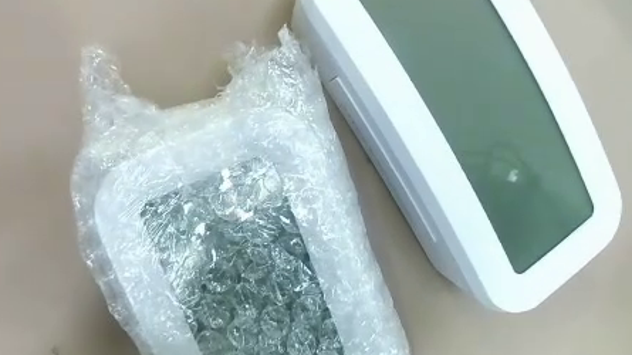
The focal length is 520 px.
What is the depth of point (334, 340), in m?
0.152
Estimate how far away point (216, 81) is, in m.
0.187
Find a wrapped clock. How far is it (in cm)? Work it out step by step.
Pixel: (252, 341)
Endpoints: (128, 332), (369, 251)
Apparent span = √((369 − 128)² + (332 − 251)²) = 254 px
Physical span ≈ 7.7 cm
Depth = focal length × physical span ÷ apparent span = 520 × 7.7 ÷ 254 = 15.8 cm
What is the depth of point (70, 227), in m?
0.195
